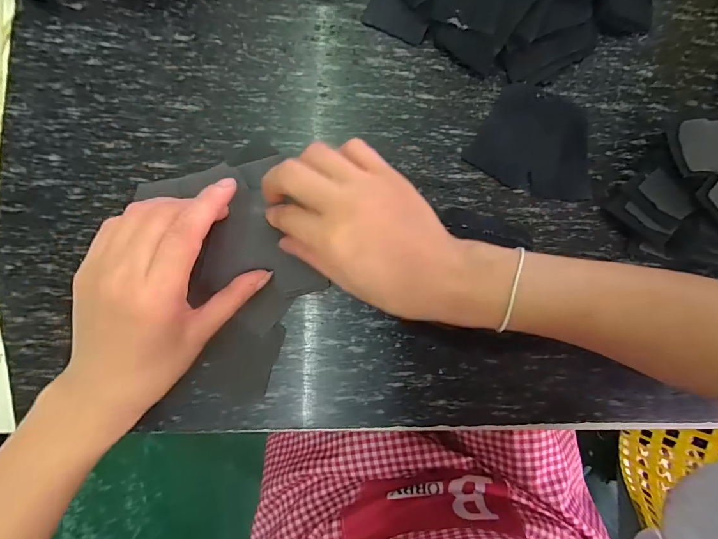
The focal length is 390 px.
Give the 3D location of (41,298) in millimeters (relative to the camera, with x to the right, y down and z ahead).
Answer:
(-213, 20, 283)

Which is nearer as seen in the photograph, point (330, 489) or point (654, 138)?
point (654, 138)

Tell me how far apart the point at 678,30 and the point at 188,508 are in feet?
4.08

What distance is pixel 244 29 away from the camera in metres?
0.30

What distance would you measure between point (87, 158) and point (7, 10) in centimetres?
12.7

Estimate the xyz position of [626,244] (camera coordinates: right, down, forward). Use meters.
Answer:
(0.210, -0.019, 0.292)

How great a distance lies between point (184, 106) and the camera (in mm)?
297

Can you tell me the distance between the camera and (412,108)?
29.9 cm

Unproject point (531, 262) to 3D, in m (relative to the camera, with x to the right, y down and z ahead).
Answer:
(0.102, -0.004, 0.225)

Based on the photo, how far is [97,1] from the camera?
301 mm

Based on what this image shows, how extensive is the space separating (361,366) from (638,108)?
29.9 cm

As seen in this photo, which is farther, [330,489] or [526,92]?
[330,489]

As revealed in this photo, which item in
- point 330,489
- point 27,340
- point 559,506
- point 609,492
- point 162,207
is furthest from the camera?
point 609,492

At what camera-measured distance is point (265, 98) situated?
29.9 centimetres

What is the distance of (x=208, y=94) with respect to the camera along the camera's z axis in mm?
297

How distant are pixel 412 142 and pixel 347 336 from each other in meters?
0.15

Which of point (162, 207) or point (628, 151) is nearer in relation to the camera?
point (162, 207)

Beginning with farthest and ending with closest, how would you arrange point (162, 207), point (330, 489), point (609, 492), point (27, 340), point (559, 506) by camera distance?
point (609, 492), point (330, 489), point (559, 506), point (27, 340), point (162, 207)

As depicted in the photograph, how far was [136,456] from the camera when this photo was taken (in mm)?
997

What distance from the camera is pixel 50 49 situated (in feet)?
0.97

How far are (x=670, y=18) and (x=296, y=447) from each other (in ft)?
1.85

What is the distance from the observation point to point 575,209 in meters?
0.29

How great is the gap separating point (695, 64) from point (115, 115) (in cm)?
45.4
